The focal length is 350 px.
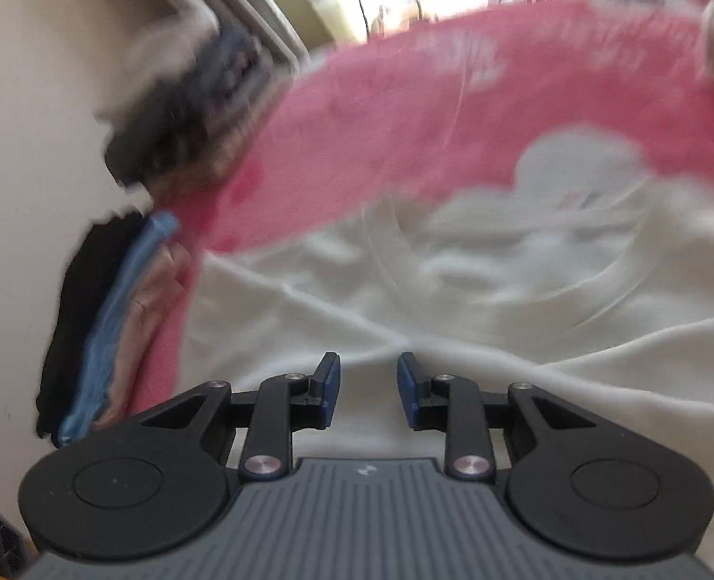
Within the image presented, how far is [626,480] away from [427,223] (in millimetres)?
196

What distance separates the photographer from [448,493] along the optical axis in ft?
0.162

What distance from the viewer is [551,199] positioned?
187mm

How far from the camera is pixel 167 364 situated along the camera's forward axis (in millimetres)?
281

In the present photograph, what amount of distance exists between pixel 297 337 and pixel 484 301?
10.5 centimetres

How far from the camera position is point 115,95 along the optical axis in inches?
15.57

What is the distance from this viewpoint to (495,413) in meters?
0.085

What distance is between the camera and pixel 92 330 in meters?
0.276

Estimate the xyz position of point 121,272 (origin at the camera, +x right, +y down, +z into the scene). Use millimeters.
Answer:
(-241, -16, 305)

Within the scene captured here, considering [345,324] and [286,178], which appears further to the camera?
[286,178]

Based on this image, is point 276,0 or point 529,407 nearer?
point 529,407

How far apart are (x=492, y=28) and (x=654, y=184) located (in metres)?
0.290

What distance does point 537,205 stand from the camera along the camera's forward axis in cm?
18.9

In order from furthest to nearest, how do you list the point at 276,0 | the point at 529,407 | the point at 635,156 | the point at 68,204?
the point at 276,0 → the point at 68,204 → the point at 635,156 → the point at 529,407

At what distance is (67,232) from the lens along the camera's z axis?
0.904 m

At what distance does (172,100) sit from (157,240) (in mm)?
193

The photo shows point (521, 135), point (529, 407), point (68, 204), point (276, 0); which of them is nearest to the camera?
point (529, 407)

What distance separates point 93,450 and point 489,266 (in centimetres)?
19.0

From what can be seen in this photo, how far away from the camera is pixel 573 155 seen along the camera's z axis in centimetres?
19.2

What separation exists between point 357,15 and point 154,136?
1942mm

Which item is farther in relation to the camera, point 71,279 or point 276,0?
point 276,0

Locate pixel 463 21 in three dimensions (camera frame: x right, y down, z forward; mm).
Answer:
(136, -349, 348)

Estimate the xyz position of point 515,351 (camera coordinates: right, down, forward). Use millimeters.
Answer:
(76, 30, 157)
